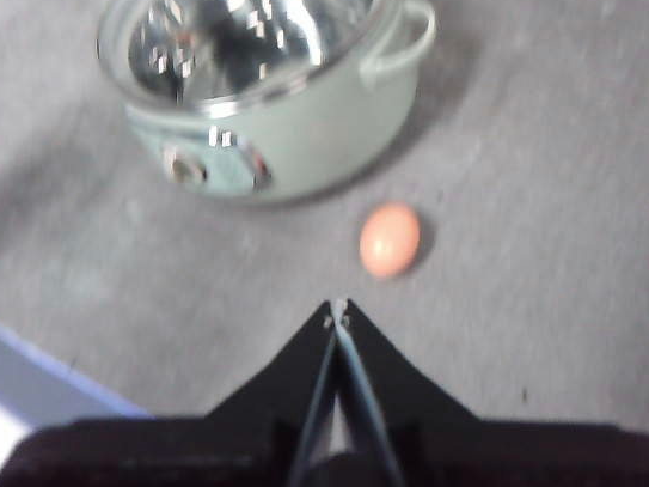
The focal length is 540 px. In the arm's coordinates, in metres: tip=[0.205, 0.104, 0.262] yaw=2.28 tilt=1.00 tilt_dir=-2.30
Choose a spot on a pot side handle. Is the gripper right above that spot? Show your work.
Pot side handle: pixel (378, 67)
Going straight down, the gripper lands at: (415, 485)
Gap right in the image ≈ 0.003 m
Gap up in the image ≈ 0.236 m
Image right, in the arm's axes = (cos(yaw), sin(yaw)) = (cos(2.28), sin(2.28)) = (-0.651, 0.759)
Image up, in the arm's axes = (-sin(yaw), cos(yaw)) = (-0.759, -0.651)
Move = gap right · image right + gap up · image up = 0.003 · (-0.651, 0.759) + 0.236 · (-0.759, -0.651) = (-0.181, -0.151) m
New position = tip + move = (0.205, 0.104) + (-0.181, -0.151) = (0.024, -0.047) m
Length of the move = √((-0.181)² + (-0.151)²) = 0.236 m
Lined up (within 0.02 m)? 0.236 ≥ 0.02, so no
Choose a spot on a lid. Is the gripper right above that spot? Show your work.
Lid: pixel (183, 13)
Going straight down, the gripper lands at: (415, 485)
Gap right in the image ≈ -0.172 m
Gap up in the image ≈ 0.372 m
Image right, in the arm's axes = (cos(yaw), sin(yaw)) = (cos(2.28), sin(2.28)) = (-0.651, 0.759)
Image up, in the arm's axes = (-sin(yaw), cos(yaw)) = (-0.759, -0.651)
Move = gap right · image right + gap up · image up = -0.172 · (-0.651, 0.759) + 0.372 · (-0.759, -0.651) = (-0.170, -0.373) m
New position = tip + move = (0.205, 0.104) + (-0.170, -0.373) = (0.035, -0.269) m
Length of the move = √((-0.170)² + (-0.373)²) = 0.410 m
Lined up (within 0.02 m)? 0.410 ≥ 0.02, so no
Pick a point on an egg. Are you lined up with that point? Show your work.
Egg: pixel (391, 232)
Going straight down, the gripper lands at: (415, 485)
Gap right in the image ≈ -0.001 m
Gap up in the image ≈ 0.158 m
Image right, in the arm's axes = (cos(yaw), sin(yaw)) = (cos(2.28), sin(2.28)) = (-0.651, 0.759)
Image up, in the arm's axes = (-sin(yaw), cos(yaw)) = (-0.759, -0.651)
Move = gap right · image right + gap up · image up = -0.001 · (-0.651, 0.759) + 0.158 · (-0.759, -0.651) = (-0.119, -0.104) m
New position = tip + move = (0.205, 0.104) + (-0.119, -0.104) = (0.086, 0.000) m
Length of the move = √((-0.119)² + (-0.104)²) = 0.158 m
Lined up (within 0.02 m)? 0.158 ≥ 0.02, so no
